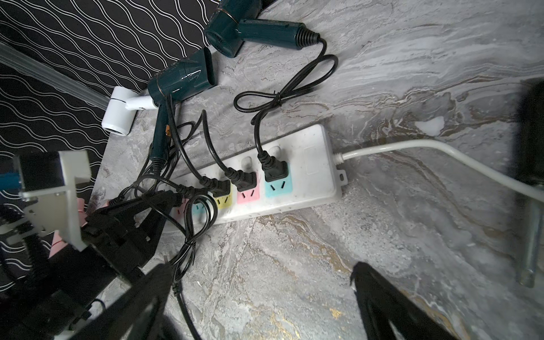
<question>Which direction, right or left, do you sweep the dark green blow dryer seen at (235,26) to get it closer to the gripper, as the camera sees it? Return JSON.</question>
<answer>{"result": "right"}</answer>
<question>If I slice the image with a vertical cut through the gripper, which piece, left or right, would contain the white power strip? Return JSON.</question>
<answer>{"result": "right"}</answer>
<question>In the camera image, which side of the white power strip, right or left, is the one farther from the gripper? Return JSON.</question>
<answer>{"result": "right"}</answer>
